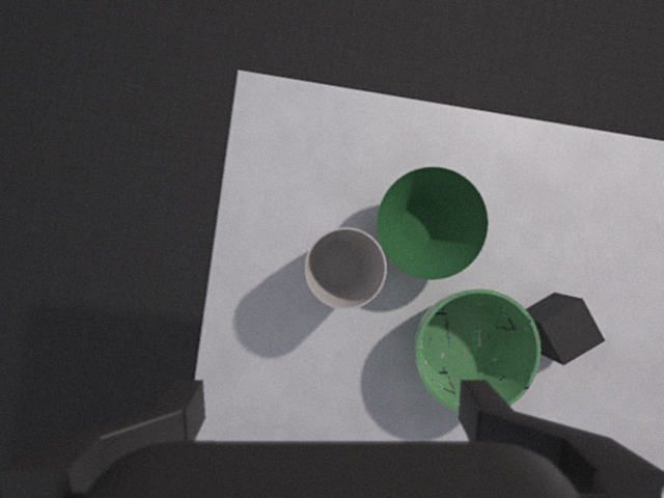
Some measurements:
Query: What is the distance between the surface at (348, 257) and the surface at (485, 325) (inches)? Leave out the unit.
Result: 8.2
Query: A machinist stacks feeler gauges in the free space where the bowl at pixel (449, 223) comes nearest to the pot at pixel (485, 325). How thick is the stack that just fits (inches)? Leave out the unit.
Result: 0.8
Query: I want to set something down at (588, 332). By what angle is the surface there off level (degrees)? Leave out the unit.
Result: 0
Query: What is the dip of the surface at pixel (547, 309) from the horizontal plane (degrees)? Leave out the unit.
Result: 90
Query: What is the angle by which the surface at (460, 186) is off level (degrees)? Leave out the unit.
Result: 62
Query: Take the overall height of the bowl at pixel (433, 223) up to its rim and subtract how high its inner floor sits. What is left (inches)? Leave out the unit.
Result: 2.5
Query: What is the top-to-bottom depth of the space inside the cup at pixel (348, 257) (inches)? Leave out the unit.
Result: 3.9
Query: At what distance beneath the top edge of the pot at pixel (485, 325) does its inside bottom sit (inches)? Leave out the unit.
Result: 2.7
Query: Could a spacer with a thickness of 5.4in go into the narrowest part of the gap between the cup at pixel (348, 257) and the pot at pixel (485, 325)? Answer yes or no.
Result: No
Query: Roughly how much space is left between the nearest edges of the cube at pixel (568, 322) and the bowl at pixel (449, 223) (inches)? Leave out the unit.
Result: 4.6
